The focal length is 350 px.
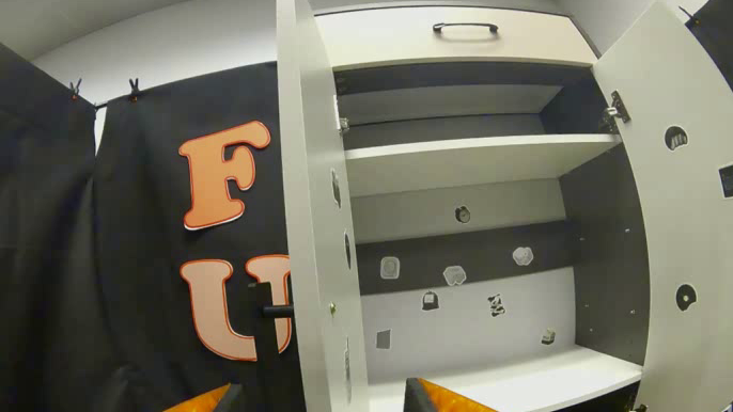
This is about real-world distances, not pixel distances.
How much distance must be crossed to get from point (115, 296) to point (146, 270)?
14.0 centimetres

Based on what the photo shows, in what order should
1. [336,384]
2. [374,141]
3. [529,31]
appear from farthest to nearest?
[374,141], [529,31], [336,384]

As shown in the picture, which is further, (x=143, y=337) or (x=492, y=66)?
(x=143, y=337)

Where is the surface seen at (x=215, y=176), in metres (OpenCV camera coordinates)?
(-0.390, -0.092, 0.824)

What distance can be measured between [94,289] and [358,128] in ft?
2.809

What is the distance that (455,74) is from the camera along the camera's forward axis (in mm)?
549

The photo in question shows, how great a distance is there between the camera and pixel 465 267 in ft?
2.131

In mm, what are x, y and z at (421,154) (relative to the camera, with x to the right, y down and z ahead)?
(80, -85, 486)

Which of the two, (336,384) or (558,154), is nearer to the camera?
(336,384)

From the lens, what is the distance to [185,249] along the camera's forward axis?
2.540ft

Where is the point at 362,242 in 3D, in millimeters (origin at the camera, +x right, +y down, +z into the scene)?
(-7, 80, 653)

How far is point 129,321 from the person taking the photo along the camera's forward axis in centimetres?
71.0

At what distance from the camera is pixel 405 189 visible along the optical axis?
664mm

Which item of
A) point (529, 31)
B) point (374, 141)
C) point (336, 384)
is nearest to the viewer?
point (336, 384)

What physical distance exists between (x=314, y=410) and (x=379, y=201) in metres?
0.540

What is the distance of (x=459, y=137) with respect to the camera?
2.337ft

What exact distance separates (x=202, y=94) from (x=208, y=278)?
2.028 ft

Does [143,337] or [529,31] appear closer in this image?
[529,31]

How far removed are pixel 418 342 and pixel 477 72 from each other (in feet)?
1.901

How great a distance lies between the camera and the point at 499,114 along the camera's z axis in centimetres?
72.1

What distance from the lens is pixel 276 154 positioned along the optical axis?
850 millimetres

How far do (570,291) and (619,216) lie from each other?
0.815 feet

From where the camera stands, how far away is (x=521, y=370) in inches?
20.44
